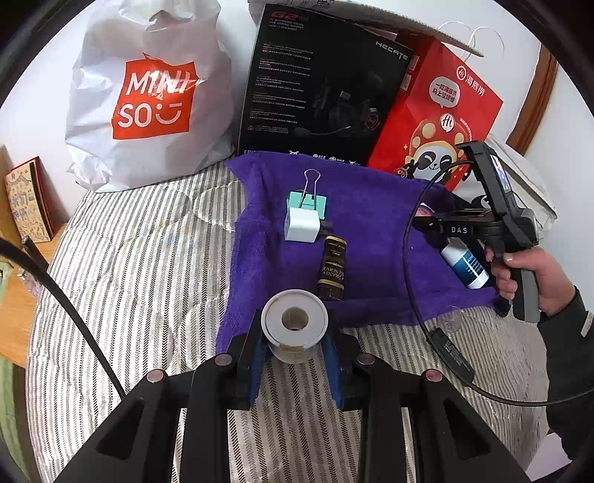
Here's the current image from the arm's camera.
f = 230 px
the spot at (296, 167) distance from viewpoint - 271 mm
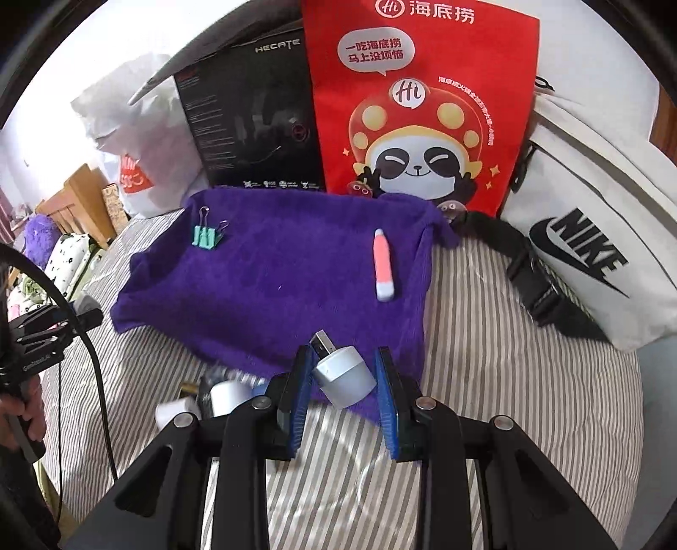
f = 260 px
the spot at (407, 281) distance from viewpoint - 245 mm
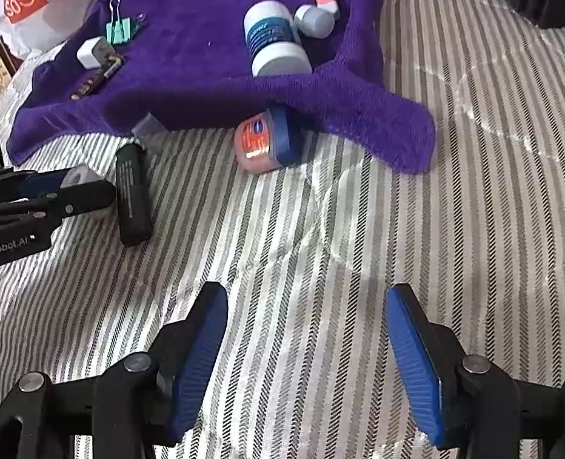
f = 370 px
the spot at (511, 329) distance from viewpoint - 137 mm
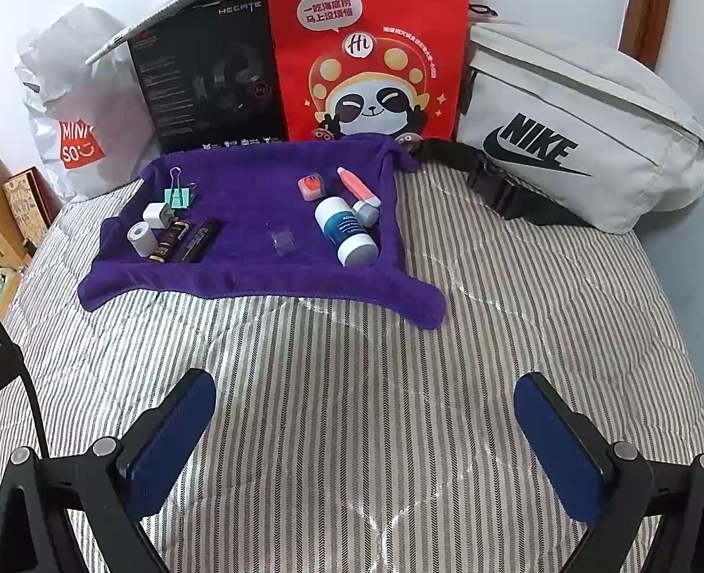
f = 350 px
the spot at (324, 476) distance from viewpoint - 230 mm
